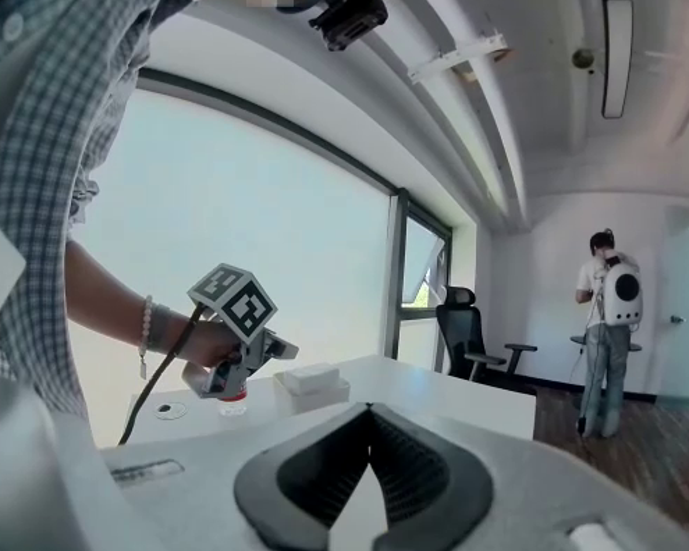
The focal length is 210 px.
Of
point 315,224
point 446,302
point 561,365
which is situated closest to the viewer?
point 315,224

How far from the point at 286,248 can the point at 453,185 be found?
129.6cm

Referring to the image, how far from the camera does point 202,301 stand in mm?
225

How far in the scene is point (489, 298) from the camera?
2.376 metres

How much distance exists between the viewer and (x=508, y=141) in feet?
3.109

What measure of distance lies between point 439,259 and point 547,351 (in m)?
1.839

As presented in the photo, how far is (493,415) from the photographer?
0.344 m

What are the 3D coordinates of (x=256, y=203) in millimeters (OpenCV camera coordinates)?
(-386, -317, 892)

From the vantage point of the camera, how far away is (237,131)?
0.809 metres

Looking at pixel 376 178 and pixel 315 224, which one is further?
pixel 376 178

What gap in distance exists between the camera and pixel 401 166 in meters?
1.146

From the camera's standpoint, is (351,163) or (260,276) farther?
(351,163)

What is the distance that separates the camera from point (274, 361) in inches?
36.50

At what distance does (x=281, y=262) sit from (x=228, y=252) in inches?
9.40

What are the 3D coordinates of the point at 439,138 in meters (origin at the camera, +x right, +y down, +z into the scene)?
(0.563, -0.872, 1.126)

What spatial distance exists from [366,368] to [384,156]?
3.512 feet

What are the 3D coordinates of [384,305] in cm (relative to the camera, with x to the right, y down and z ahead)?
(27.8, 20.6, 141.9)

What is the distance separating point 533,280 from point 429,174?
2121 mm

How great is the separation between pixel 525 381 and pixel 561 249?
175.3 cm

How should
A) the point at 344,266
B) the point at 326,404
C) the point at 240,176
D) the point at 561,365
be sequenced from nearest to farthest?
1. the point at 326,404
2. the point at 240,176
3. the point at 344,266
4. the point at 561,365

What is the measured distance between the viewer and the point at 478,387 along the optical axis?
1.627 ft

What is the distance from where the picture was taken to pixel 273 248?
0.947 metres

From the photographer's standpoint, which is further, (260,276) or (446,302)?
(446,302)
